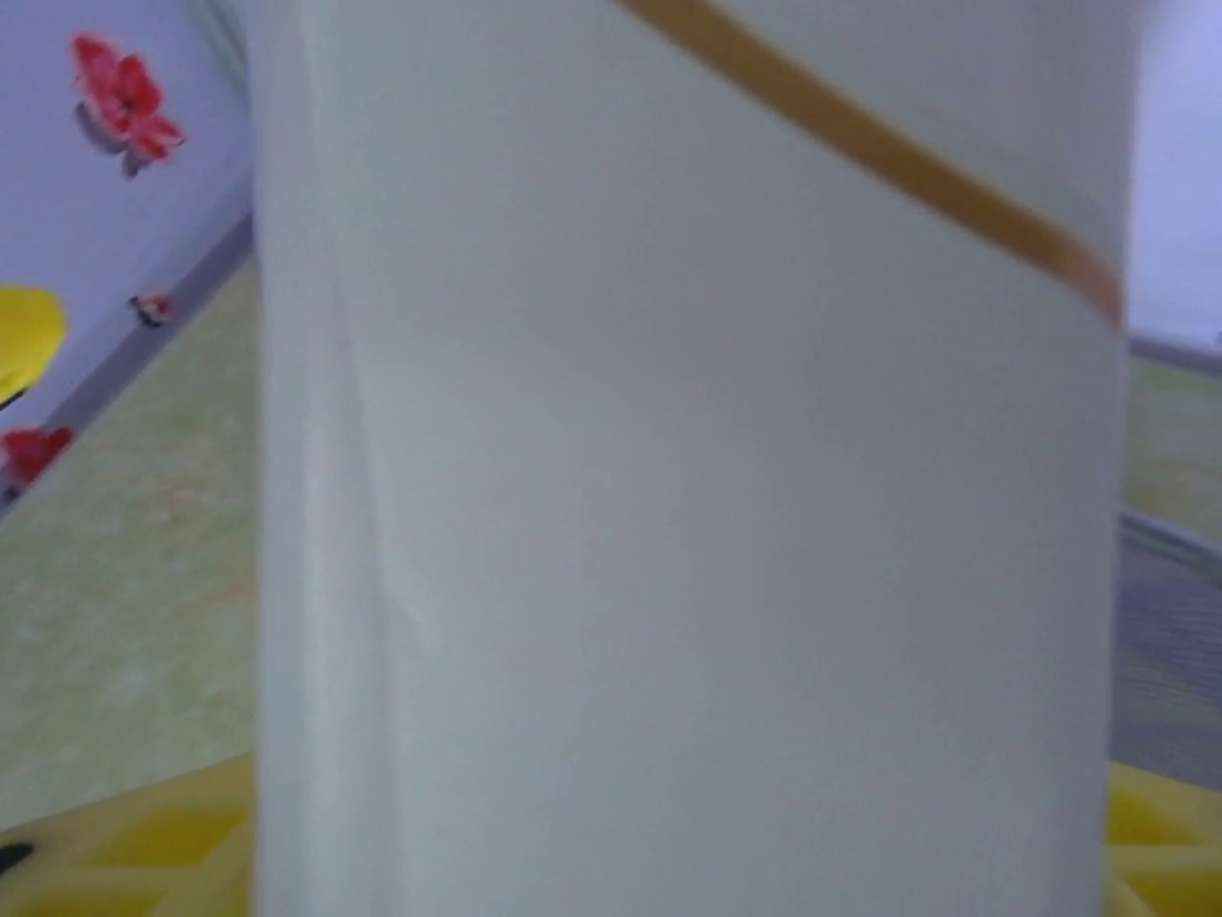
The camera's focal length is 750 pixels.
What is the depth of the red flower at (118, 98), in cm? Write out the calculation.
True size ≈ 6.5 cm
Edges: (91, 116), (151, 79)
Size in the image = √((151 - 91)² + (116 - 79)²) = 70 px
Depth = focal length × true size / size in the image = 750 × 6.5 / 70 = 69.6 cm
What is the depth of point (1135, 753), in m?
0.403
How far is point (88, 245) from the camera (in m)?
0.685
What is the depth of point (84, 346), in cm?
71.0
